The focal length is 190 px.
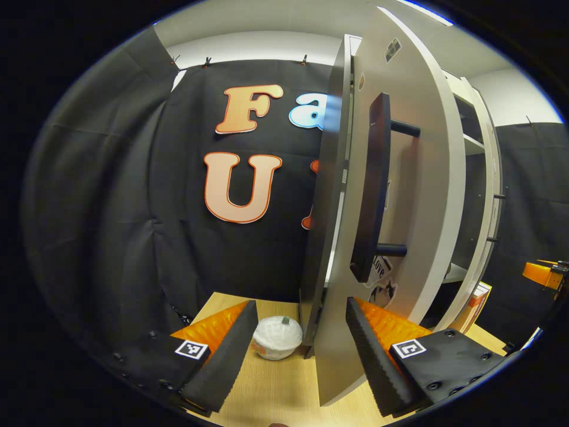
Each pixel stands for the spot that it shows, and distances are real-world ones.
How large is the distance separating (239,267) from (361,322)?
2.456 ft

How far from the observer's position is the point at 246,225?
0.743 meters

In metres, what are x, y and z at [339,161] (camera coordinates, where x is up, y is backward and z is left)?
(0.101, -0.303, -0.092)

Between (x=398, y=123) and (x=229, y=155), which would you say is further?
(x=229, y=155)

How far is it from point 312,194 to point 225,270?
52.7cm

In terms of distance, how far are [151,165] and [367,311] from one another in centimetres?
87.4

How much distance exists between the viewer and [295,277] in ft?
2.565

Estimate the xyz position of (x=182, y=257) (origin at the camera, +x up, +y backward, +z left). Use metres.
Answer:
(-0.219, -0.749, 0.463)

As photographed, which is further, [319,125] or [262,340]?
[319,125]

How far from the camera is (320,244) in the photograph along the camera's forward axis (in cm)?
35.3

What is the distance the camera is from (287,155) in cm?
70.1

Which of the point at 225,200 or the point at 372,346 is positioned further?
the point at 225,200

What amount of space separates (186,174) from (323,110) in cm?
65.1

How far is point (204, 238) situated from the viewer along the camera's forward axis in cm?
75.7

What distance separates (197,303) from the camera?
77.8 cm

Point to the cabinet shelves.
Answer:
[470, 178]

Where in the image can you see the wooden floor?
(272, 391)

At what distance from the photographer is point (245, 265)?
0.775 meters

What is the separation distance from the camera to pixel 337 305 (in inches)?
10.56
